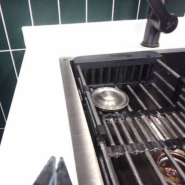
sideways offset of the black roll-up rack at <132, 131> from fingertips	Right: 4 inches
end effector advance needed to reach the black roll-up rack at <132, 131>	7 inches
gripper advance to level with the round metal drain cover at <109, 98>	10 inches
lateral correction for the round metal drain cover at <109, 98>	Right
